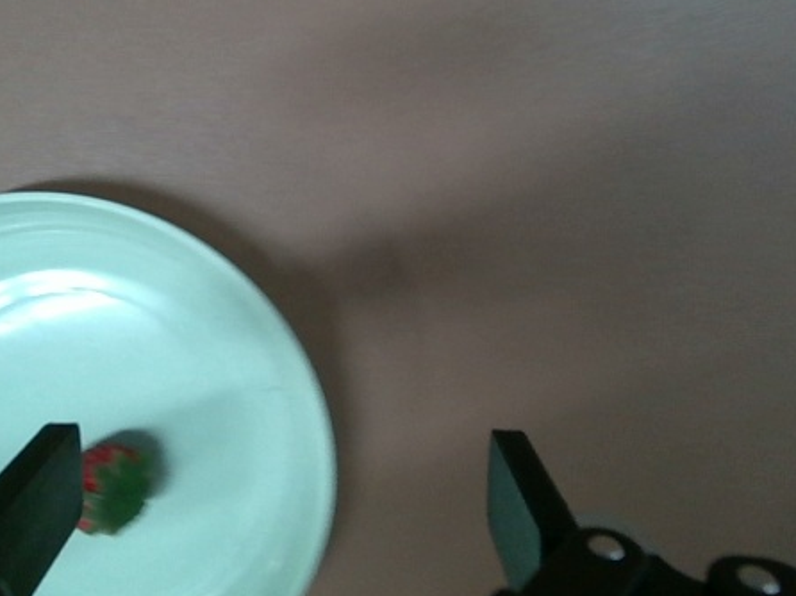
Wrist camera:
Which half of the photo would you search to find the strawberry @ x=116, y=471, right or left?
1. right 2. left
2.
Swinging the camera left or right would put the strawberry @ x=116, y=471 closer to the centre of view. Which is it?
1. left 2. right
1.
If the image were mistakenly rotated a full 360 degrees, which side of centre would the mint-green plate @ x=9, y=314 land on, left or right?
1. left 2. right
1.
